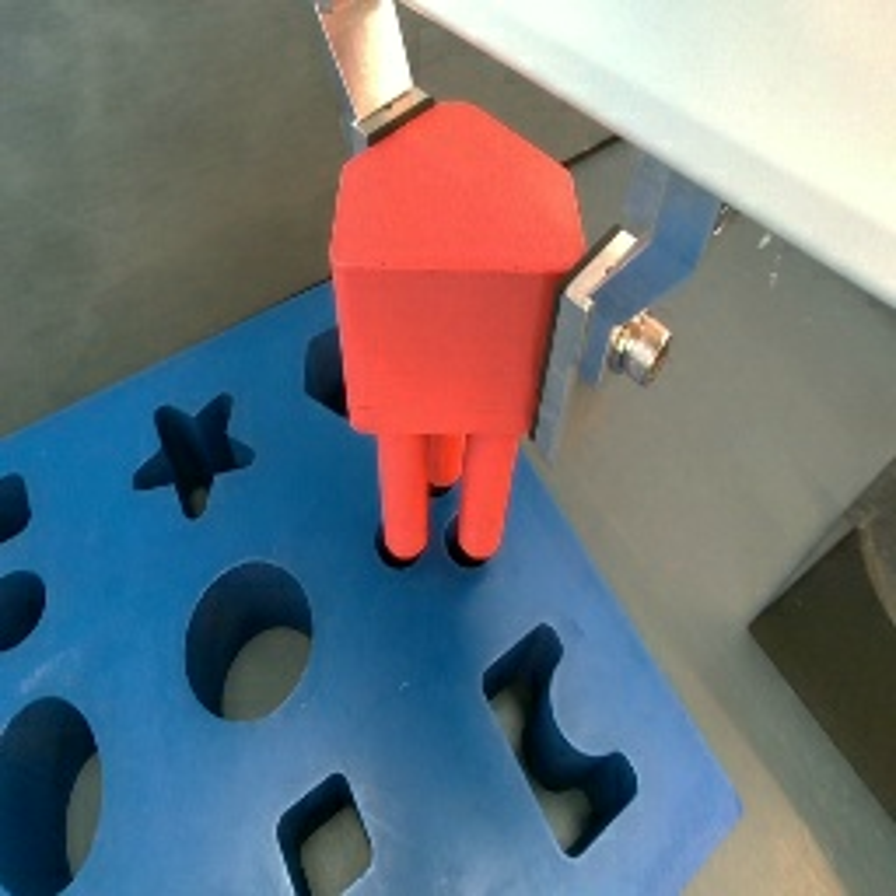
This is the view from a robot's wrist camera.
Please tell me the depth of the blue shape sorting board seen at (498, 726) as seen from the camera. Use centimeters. 18.1 cm
